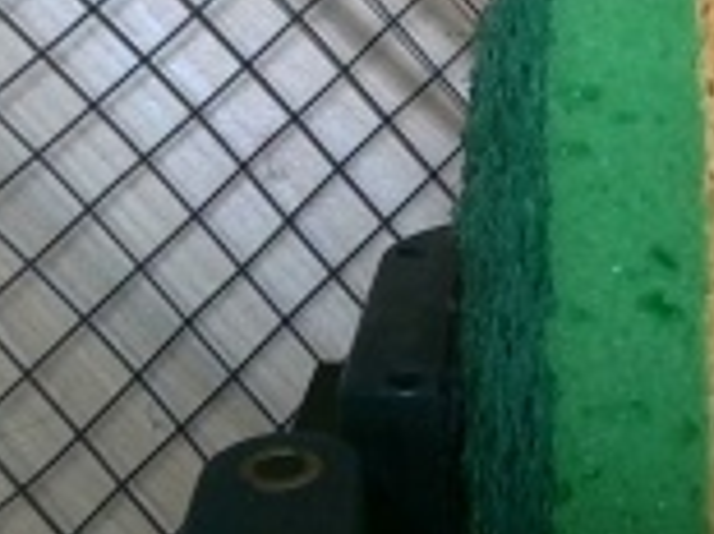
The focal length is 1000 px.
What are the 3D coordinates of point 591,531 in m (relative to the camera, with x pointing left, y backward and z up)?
(-0.016, -0.065, -0.018)

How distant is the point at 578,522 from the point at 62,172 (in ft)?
0.464

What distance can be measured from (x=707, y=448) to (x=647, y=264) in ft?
0.042

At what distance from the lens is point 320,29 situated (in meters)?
0.189

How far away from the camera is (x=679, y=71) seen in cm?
6.9

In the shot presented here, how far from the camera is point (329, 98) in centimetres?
18.7

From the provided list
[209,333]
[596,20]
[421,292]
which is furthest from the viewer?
[209,333]

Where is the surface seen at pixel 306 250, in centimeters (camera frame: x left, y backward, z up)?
(0.8, -18.5, 0.3)

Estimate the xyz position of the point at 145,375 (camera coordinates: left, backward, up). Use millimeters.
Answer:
(36, -182, -19)

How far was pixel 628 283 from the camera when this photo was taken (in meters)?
0.066

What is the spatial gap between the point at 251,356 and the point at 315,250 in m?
0.022

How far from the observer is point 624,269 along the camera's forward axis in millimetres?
66

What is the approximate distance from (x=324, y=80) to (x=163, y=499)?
0.079m

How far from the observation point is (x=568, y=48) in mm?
70

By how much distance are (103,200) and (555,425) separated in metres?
0.134

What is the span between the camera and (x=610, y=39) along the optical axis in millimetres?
70

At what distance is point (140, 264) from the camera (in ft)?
0.602

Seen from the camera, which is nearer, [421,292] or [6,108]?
[421,292]

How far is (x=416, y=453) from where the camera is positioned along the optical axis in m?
0.077

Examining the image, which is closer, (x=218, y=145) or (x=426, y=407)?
(x=426, y=407)

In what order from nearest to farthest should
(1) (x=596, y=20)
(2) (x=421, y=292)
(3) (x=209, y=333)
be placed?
(1) (x=596, y=20) → (2) (x=421, y=292) → (3) (x=209, y=333)
